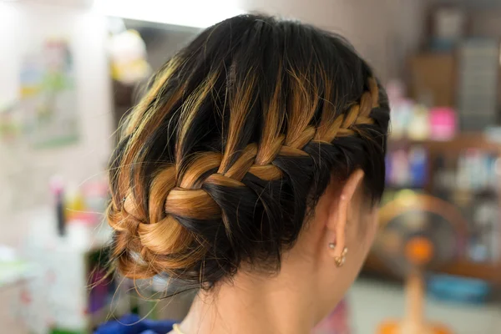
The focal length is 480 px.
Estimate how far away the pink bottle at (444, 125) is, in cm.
265.4
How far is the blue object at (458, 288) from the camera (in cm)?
261.7
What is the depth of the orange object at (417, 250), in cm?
208.0
